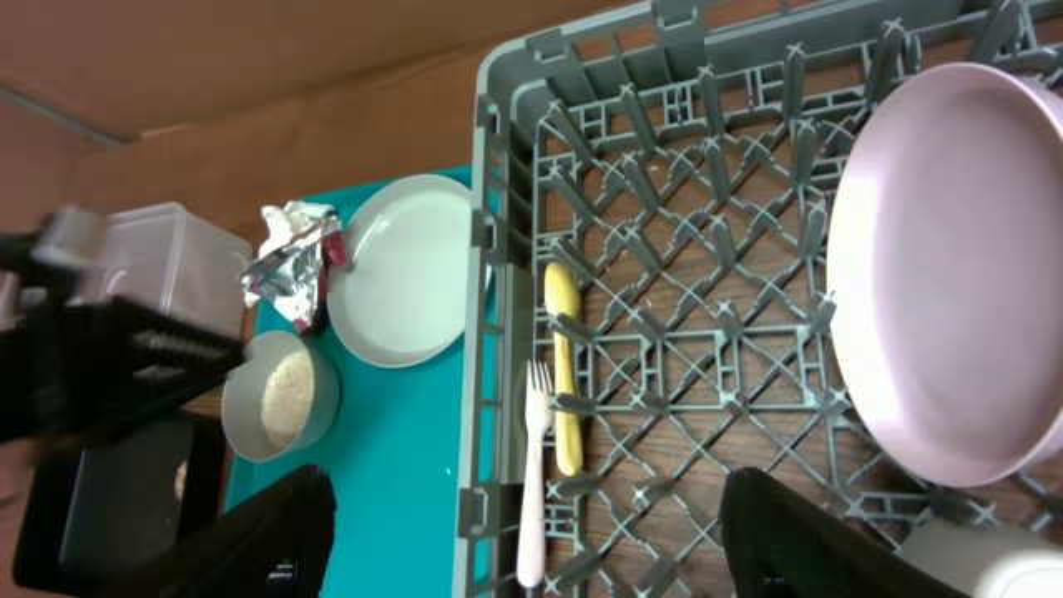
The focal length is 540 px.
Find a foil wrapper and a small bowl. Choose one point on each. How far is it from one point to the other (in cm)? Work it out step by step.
Foil wrapper: pixel (286, 276), depth ≈ 53.3 cm
Small bowl: pixel (274, 346), depth ≈ 53.4 cm
Offset across the image ≈ 7.0 cm
Depth offset = 53.4 - 53.3 = 0.1 cm
Total distance = sqrt(offset across the image^2 + depth offset^2) = sqrt(7.0^2 + 0.1^2) = 7.0 cm
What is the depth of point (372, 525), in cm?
47.0
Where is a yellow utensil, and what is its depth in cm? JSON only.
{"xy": [562, 293], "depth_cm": 41.2}
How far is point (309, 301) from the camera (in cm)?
52.7
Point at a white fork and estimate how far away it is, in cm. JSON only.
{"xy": [533, 487], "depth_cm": 38.8}
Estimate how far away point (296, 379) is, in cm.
53.4
